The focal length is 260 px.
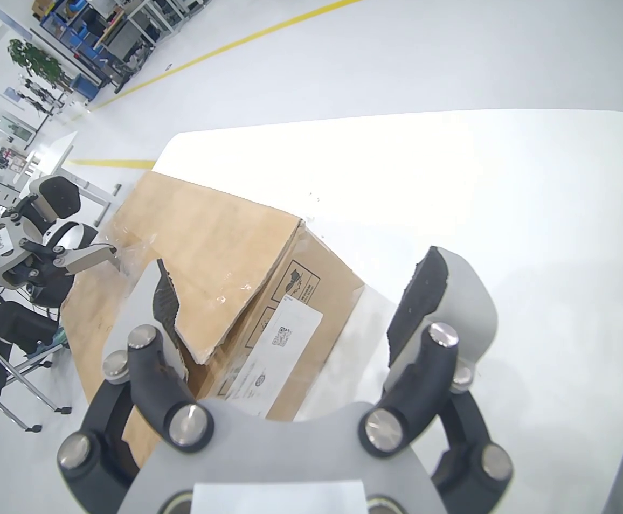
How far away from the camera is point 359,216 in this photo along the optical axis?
13.83 inches

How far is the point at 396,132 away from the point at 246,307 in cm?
33.5

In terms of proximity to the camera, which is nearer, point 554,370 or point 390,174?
point 554,370

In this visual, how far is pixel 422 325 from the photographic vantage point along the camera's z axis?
8.4 cm

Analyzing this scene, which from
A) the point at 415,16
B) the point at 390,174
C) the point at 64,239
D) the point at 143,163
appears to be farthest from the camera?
the point at 143,163

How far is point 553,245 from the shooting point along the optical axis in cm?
24.3

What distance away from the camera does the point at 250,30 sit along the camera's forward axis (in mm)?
2301

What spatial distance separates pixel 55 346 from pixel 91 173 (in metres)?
2.346

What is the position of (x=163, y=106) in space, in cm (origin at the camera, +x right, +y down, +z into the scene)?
(-163.0, -165.2, 262.5)

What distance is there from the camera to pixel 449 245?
28.6cm

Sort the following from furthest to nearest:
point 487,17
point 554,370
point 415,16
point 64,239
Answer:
point 64,239
point 415,16
point 487,17
point 554,370

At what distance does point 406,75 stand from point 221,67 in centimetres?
191.5

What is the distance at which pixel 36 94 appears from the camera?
13.247 ft

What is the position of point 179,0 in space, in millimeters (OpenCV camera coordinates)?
(-2009, -3940, 3470)

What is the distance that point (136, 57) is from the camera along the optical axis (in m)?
3.727

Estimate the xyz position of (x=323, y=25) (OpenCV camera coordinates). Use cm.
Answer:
(8.8, -166.0, 174.9)

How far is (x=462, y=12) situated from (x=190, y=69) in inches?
107.04

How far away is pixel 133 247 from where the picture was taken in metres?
0.279

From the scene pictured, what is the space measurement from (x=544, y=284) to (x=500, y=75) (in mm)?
1218

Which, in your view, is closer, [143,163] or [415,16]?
[415,16]

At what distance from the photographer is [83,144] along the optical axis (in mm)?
3682

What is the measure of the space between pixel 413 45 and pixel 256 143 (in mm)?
1312

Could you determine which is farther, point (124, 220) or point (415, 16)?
point (415, 16)
